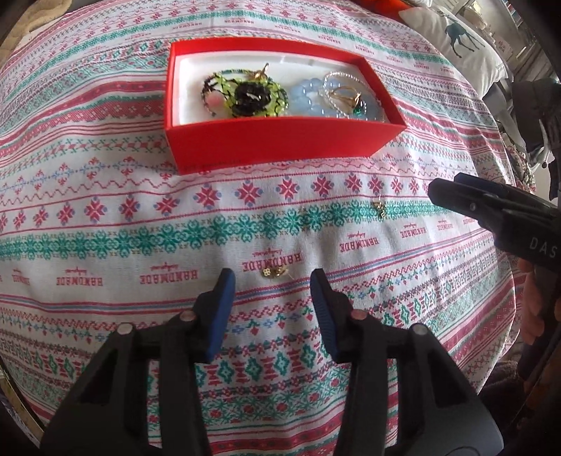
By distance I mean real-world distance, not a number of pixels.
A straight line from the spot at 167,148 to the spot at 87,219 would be 0.082 m long.
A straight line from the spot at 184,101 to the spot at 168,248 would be 0.096 m long.
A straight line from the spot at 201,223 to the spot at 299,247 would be 0.068 m long.
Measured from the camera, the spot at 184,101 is 0.117 m away.
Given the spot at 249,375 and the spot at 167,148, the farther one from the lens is the spot at 167,148.
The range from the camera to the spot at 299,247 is 0.147 m.
